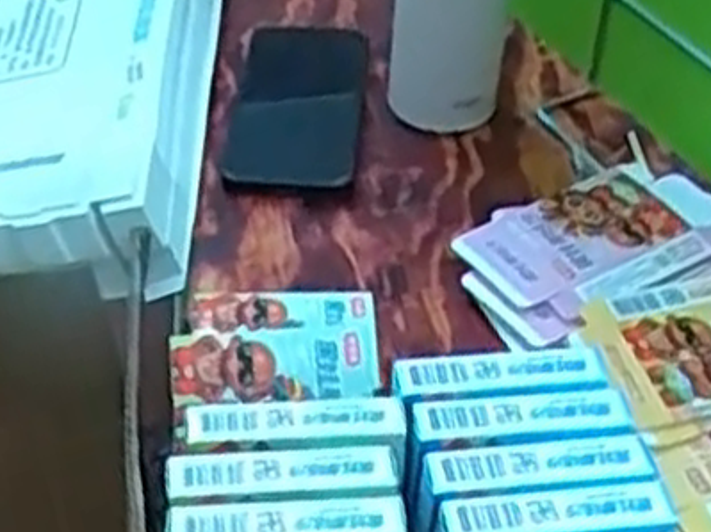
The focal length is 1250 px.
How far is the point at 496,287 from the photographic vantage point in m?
0.66

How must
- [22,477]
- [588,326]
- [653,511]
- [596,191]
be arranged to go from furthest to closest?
1. [22,477]
2. [596,191]
3. [588,326]
4. [653,511]

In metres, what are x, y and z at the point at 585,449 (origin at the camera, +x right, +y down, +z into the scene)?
(0.093, 0.075, 0.512)

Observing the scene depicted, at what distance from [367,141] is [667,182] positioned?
6.85 inches

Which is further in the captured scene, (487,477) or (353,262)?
(353,262)

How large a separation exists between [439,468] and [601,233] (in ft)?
0.74

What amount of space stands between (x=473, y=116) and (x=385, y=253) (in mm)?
127

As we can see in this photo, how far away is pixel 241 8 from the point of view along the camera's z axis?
86.0 centimetres

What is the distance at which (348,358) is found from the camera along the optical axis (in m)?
0.57

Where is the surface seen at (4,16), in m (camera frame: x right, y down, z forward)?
(-0.221, -0.157, 0.788)

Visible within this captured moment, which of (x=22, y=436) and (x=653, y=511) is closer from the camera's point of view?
(x=653, y=511)

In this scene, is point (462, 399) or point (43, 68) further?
point (43, 68)

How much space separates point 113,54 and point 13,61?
0.246 feet

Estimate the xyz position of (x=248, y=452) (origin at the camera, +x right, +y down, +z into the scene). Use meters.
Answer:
(-0.043, 0.076, 0.506)

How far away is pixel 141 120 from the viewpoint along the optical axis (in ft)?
2.27

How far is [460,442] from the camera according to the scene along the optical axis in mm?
516

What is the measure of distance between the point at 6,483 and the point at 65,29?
293 mm

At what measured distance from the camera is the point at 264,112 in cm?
77.5

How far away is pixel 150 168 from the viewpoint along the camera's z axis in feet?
2.18

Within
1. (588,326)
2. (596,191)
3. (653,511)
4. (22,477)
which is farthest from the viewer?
(22,477)

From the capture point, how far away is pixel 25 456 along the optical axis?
0.78 m

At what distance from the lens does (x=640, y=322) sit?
63.7 cm
